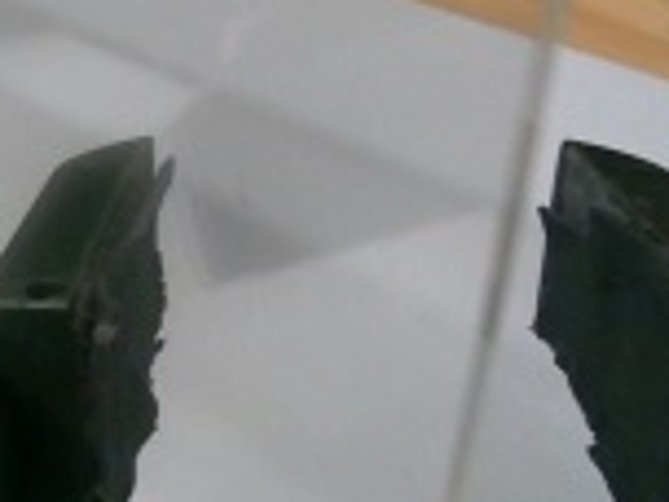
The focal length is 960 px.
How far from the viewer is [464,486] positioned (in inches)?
8.25

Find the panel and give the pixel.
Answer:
[534, 129]

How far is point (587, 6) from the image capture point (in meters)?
0.385

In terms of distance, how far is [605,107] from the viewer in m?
0.303

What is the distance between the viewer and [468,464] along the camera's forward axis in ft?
0.701

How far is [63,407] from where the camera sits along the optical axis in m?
0.076

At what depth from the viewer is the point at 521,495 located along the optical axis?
0.685 ft
